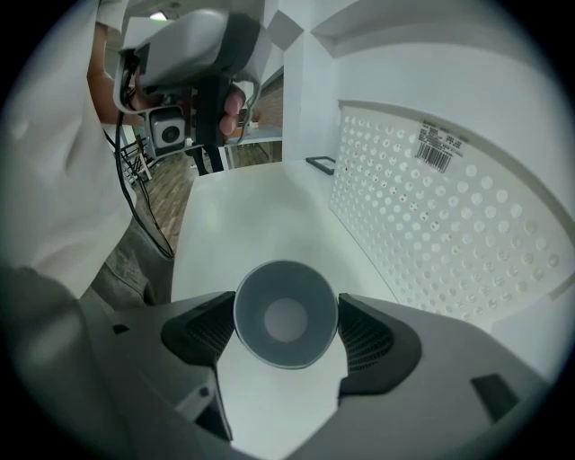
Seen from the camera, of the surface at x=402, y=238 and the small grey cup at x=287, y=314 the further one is the surface at x=402, y=238.
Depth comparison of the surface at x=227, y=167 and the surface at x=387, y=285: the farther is the surface at x=227, y=167.
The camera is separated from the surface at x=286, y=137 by 1.060 metres.
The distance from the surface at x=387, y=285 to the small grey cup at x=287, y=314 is 0.196 metres.
